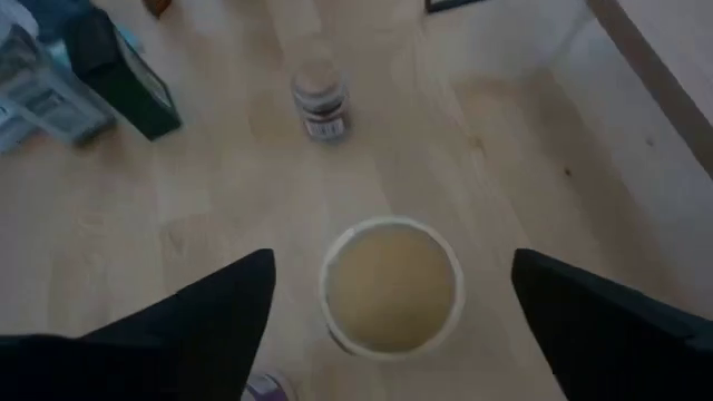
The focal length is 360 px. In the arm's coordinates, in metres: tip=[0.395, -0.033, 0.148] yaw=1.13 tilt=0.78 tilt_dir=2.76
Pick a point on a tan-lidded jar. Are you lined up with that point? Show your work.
Tan-lidded jar: at (318, 79)
Where the gripper would land, going straight down: (391, 286)
Gap right in the picture ~ -0.044 m
Gap up in the picture ~ 0.150 m
Picture right, in the arm's axes = (cos(yaw), sin(yaw)) = (cos(1.13), sin(1.13)) = (0.427, 0.904)
Picture up, in the arm's axes = (-sin(yaw), cos(yaw)) = (-0.904, 0.427)
Move = gap right * picture right + gap up * picture up = -0.044 * (0.427, 0.904) + 0.150 * (-0.904, 0.427) = (-0.154, 0.024) m
New position = tip + move = (0.395, -0.033) + (-0.154, 0.024) = (0.241, -0.009) m
Distance to move = sqrt((-0.154)**2 + 0.024**2) = 0.156 m
Lined up (within 0.02 m)? 0.156 >= 0.02, so no
